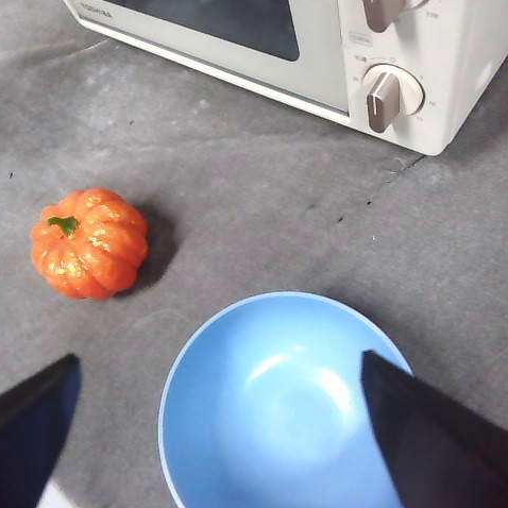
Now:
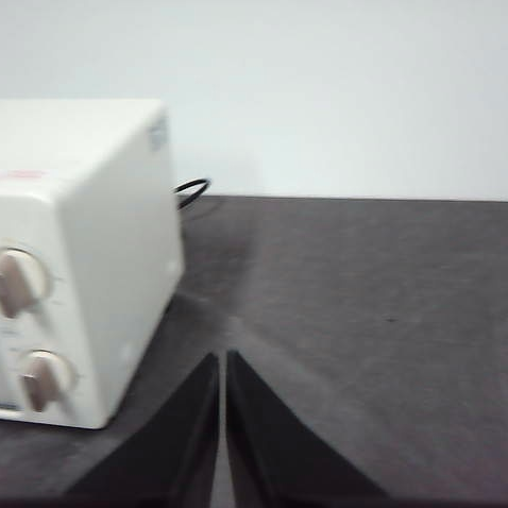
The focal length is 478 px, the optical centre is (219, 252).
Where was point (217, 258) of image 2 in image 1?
hidden
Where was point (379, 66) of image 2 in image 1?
out of view
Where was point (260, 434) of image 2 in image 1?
on the gripper
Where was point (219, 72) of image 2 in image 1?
out of view
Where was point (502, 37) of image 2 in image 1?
out of view
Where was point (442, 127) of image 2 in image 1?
out of view
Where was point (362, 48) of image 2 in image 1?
out of view
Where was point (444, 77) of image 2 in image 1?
out of view
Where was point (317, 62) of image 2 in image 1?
out of view
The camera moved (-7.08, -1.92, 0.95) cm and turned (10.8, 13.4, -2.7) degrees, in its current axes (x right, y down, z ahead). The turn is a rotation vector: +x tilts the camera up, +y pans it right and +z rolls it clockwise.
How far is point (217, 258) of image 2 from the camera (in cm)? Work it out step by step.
In image 1: hidden, so can't triangulate
Estimated depth ≈ 53.2 cm
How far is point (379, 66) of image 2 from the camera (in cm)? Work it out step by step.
In image 1: out of view, so can't triangulate
Estimated depth ≈ 58.0 cm
